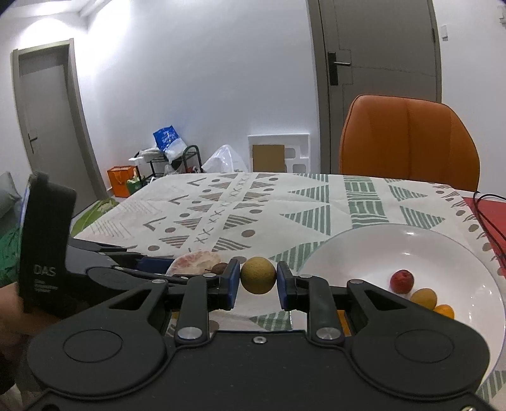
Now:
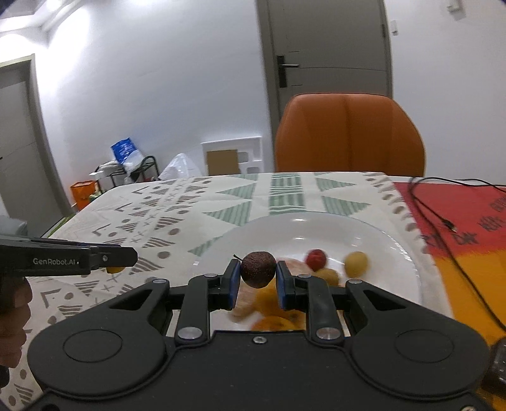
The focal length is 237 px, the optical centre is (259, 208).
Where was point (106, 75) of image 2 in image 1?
[150, 61]
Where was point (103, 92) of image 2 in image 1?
[146, 79]
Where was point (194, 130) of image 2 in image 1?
[241, 122]
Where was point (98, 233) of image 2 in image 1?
[151, 227]
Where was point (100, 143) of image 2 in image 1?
[139, 128]
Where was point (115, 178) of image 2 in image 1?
[155, 165]
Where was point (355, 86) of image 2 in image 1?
[405, 90]
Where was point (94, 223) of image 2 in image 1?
[145, 215]
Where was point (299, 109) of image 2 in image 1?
[363, 110]
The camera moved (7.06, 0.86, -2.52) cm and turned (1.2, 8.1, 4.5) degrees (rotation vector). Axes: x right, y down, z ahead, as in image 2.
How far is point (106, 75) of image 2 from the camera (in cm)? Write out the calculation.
Same point in image 1: (150, 61)
Lens distortion: too large to triangulate
Estimated depth ~ 151.4 cm
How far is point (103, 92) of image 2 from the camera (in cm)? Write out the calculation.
Same point in image 1: (146, 79)
Lens distortion: too large to triangulate
Estimated depth ~ 160.4 cm
